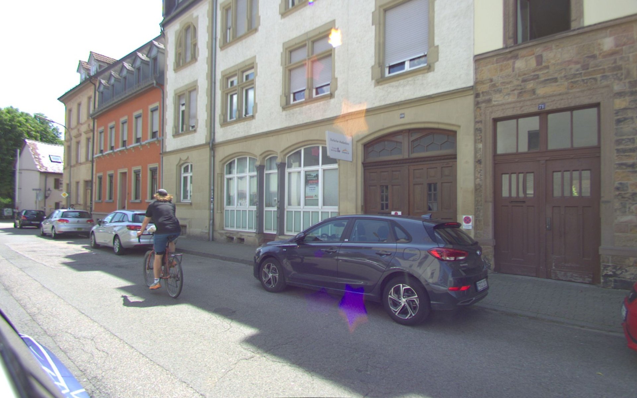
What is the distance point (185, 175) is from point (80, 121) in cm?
1922

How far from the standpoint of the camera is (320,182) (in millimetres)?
10846

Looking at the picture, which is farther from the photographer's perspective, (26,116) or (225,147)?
(26,116)

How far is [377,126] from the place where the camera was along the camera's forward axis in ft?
30.0

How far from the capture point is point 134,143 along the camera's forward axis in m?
20.5

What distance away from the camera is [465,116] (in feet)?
24.9

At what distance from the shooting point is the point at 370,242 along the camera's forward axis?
4.81 m

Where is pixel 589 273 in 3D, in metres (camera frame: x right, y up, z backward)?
(5.29, -1.40, -6.36)

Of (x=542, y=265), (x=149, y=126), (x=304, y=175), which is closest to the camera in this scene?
(x=542, y=265)

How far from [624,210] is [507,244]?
79.9 inches

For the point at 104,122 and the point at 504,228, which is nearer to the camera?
the point at 504,228

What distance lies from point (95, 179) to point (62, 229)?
985 cm

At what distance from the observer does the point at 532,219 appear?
22.9 feet

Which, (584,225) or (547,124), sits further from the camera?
(547,124)

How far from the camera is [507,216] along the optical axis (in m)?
7.31

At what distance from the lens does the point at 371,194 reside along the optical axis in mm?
9571

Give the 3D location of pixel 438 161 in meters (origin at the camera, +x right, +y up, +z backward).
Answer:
(3.13, 0.88, -8.29)

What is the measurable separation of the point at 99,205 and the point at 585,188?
2744cm

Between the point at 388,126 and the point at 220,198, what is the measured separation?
8383mm

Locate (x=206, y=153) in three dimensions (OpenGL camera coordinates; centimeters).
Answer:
(-472, 190, -1456)

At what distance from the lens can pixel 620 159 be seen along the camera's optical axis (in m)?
5.93

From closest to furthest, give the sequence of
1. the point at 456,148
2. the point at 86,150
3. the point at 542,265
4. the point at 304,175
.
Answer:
the point at 542,265 → the point at 456,148 → the point at 304,175 → the point at 86,150

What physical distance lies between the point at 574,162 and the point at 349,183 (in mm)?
5214
